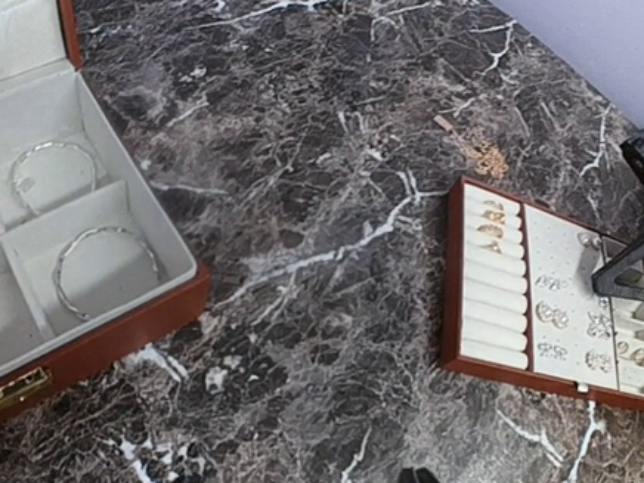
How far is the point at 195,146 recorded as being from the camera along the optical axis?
365 mm

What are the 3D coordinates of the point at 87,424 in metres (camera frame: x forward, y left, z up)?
(0.250, 0.129, -0.103)

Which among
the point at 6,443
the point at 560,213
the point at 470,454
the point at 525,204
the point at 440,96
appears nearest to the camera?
the point at 6,443

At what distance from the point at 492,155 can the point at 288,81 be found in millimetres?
199

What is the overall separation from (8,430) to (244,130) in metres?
0.272

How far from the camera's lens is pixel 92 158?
324 millimetres

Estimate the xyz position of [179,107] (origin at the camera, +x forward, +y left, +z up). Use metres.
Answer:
(0.380, 0.112, 0.106)

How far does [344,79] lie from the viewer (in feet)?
1.477

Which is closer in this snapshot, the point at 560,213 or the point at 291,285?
the point at 291,285

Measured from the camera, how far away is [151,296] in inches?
9.39

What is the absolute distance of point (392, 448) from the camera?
0.968ft

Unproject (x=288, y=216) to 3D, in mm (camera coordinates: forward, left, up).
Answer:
(357, 23, 18)

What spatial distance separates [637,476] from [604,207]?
27.0cm

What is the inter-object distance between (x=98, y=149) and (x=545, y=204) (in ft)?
1.267

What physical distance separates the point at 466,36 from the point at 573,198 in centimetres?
23.6

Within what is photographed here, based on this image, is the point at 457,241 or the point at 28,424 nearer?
the point at 28,424

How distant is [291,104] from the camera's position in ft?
1.358

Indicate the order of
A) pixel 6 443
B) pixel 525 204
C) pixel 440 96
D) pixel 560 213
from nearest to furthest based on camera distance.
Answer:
pixel 6 443 < pixel 525 204 < pixel 560 213 < pixel 440 96

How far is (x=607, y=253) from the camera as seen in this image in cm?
40.7

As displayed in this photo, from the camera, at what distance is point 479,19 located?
0.591 meters

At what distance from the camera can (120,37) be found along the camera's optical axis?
0.402 meters

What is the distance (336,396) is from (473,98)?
342 mm

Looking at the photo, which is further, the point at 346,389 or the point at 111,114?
the point at 111,114
